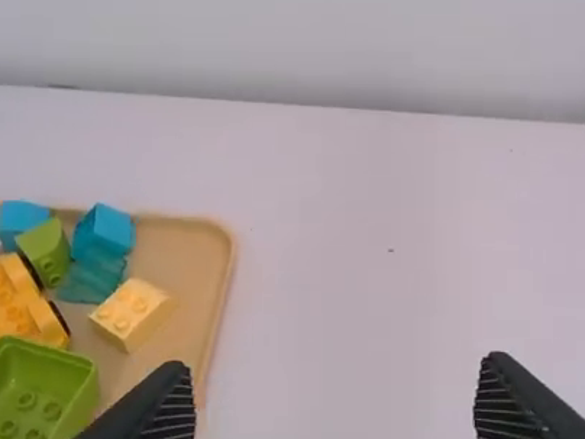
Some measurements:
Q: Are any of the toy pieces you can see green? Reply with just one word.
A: Yes
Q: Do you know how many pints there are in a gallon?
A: Eight pints
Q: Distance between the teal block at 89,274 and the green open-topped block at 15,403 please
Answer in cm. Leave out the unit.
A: 9.7
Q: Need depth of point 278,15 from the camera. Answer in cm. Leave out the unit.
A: 52.3
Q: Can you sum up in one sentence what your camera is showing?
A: A tray of colourful toy building blocks sits on the left of a pale surface, with the dark tips of my gripper showing at the bottom.
